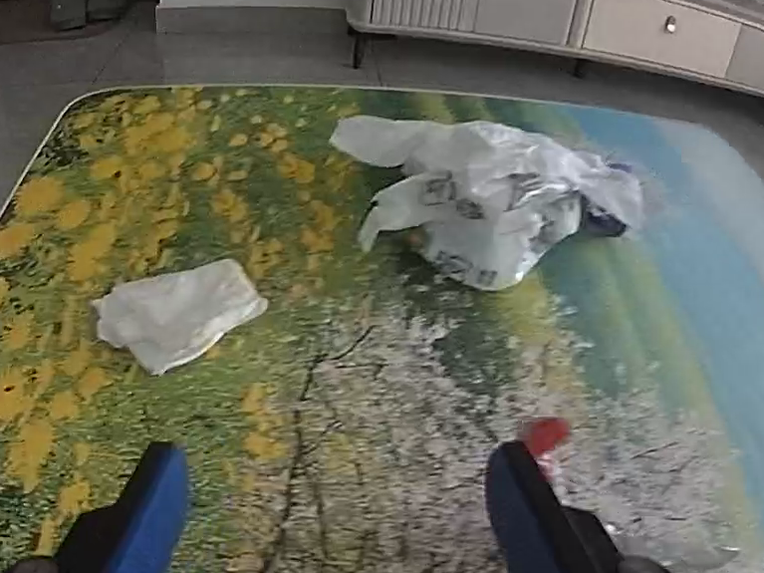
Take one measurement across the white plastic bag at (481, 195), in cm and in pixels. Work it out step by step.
True span ≈ 8.2 cm
Edges: (459, 279), (501, 124)
Span in the image = √((501 − 459)² + (279 − 124)²) = 161 px
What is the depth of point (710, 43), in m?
1.549
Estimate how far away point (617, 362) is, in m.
0.275
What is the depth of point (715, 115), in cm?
173.4
